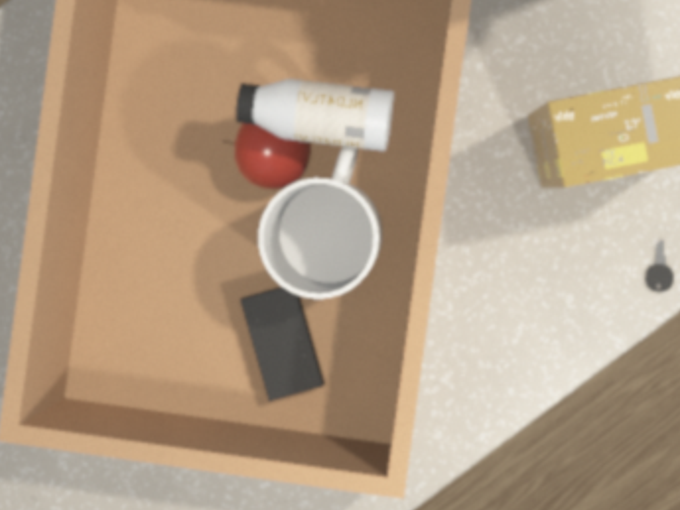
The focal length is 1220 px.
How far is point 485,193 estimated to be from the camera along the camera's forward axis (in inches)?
39.27

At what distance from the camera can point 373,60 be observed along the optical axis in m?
0.994

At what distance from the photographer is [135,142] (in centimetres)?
101.1

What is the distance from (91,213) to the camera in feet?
3.333

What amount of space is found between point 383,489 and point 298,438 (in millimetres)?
115

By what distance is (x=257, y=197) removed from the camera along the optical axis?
100.7 centimetres

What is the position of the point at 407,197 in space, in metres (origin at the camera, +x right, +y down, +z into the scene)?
(0.055, -0.047, 0.999)

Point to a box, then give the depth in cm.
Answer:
(619, 132), 83.1 cm

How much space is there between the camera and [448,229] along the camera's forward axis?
100.1 cm

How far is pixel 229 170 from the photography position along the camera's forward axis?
1.007 metres

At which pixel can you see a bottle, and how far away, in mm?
(318, 113), 881 mm

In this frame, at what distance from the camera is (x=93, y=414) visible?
97.7 cm

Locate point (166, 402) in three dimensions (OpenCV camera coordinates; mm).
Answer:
(-143, 121, 1020)

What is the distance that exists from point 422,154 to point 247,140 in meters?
0.149
